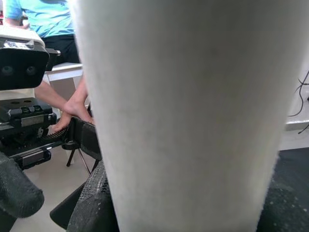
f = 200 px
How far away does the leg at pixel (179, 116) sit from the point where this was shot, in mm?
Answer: roughly 47 mm
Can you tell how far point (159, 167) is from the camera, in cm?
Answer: roughly 5 cm
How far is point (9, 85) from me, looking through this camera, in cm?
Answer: roughly 15 cm
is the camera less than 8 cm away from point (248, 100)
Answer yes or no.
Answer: yes
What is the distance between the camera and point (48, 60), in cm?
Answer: roughly 17 cm
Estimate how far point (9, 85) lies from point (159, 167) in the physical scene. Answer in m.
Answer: roughly 0.16 m
